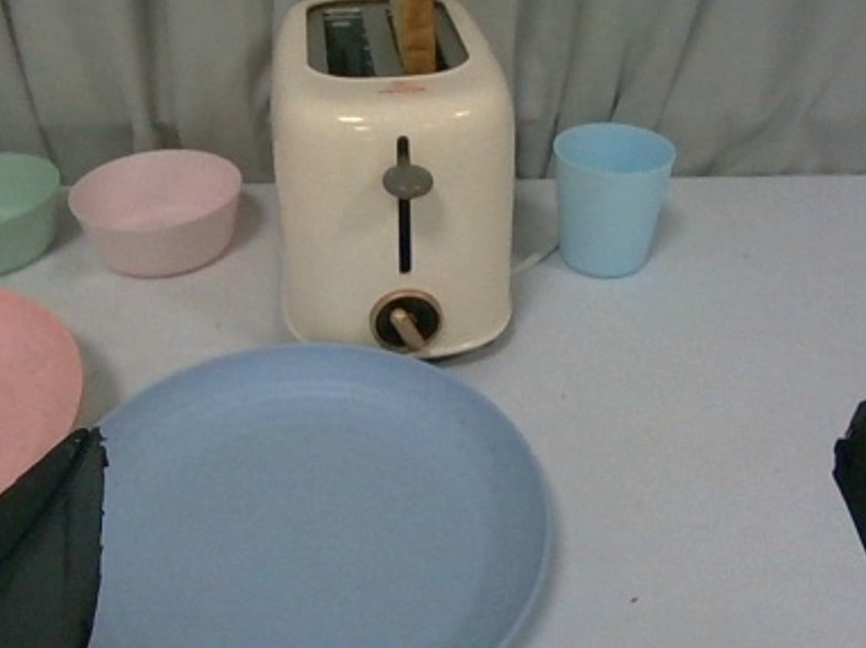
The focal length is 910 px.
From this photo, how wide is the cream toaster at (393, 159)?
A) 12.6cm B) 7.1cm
A
